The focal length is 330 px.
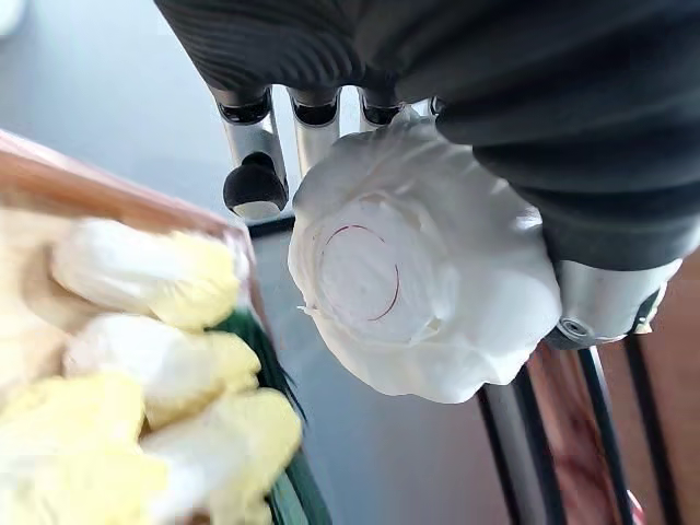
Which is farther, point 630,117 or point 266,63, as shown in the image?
point 266,63

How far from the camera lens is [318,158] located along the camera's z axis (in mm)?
152

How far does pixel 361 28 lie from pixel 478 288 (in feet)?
0.204

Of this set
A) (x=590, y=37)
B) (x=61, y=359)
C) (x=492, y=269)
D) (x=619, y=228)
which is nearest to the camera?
(x=590, y=37)

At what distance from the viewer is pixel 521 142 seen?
0.199 ft

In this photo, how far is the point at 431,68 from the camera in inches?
2.23

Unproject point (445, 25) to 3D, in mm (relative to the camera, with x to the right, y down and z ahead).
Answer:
(13, -37, 49)

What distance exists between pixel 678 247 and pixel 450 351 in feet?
0.177

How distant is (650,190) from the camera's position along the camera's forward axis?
58 millimetres

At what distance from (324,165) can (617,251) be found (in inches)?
3.41

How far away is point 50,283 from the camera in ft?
0.859

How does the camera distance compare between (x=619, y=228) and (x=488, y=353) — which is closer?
(x=619, y=228)

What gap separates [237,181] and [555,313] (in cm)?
11.8

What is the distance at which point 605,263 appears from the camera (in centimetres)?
7.4

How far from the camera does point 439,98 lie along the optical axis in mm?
63

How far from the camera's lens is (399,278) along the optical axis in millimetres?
93

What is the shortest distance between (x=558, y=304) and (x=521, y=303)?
0.013 meters

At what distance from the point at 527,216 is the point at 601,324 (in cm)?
3.4

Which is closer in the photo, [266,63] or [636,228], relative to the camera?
[636,228]

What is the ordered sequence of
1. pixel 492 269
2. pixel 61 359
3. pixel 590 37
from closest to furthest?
pixel 590 37
pixel 492 269
pixel 61 359

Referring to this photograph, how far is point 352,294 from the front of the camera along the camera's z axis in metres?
0.102

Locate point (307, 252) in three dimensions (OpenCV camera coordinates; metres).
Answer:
(-0.018, -0.007, 0.113)

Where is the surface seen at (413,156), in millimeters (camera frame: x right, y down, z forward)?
(16, -35, 99)
